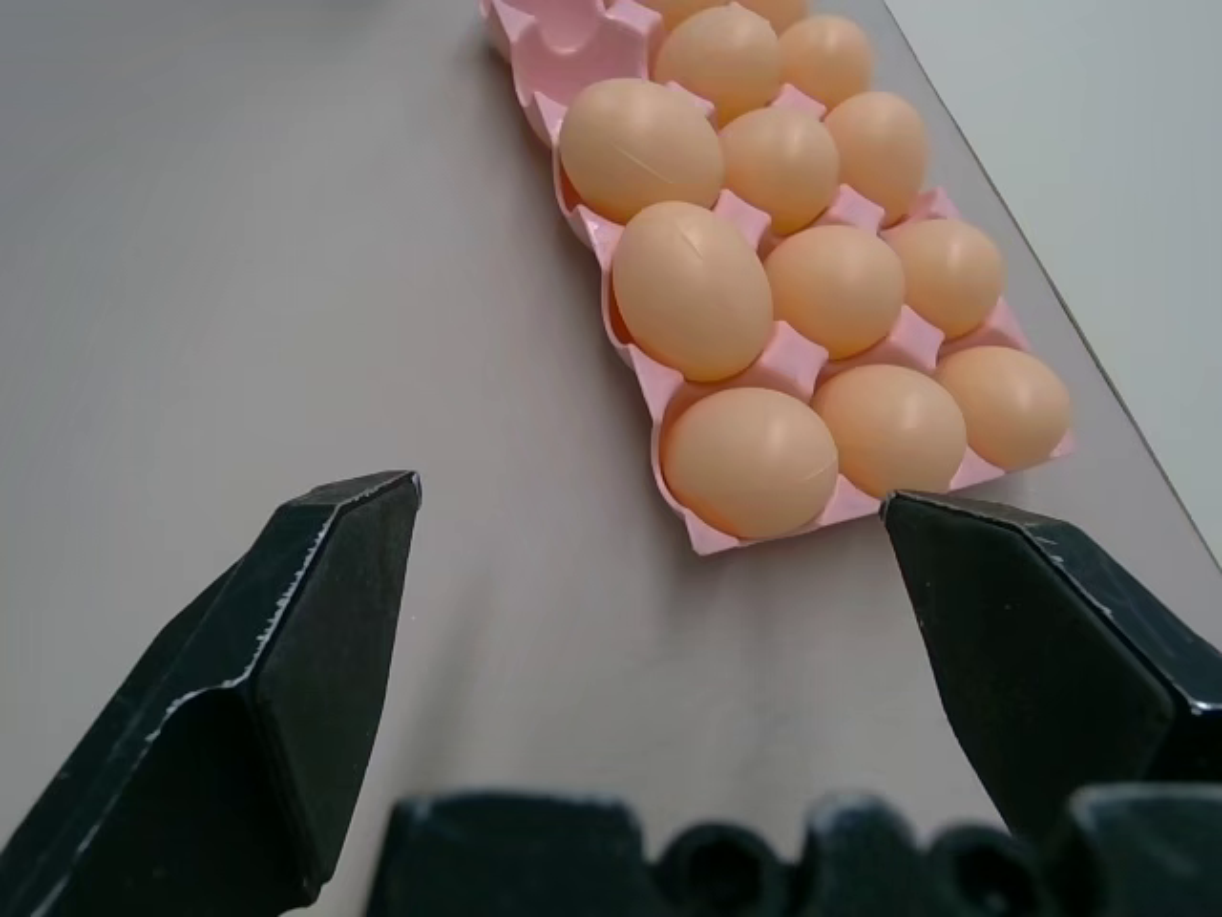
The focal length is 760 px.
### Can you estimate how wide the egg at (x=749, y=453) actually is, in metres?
About 0.044 m.

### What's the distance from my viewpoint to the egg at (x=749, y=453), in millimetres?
About 183 mm.

